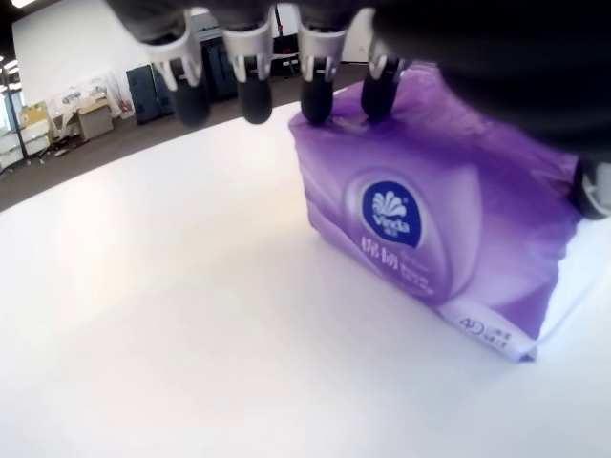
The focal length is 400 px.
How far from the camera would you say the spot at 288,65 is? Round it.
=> roughly 18 feet
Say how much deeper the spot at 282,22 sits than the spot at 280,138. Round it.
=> roughly 17 feet
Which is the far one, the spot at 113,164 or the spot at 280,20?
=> the spot at 280,20
